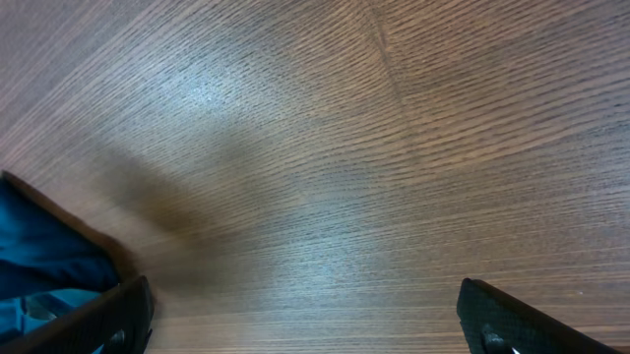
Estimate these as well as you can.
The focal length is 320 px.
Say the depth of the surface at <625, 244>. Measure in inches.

About 6.2 inches.

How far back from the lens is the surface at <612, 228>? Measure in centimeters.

About 15.5 centimeters.

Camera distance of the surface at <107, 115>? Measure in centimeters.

About 23.1 centimeters.

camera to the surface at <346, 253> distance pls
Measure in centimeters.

About 21.7 centimeters.

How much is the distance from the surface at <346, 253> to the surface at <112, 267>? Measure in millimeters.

About 249 millimeters.

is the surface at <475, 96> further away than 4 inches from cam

Yes.

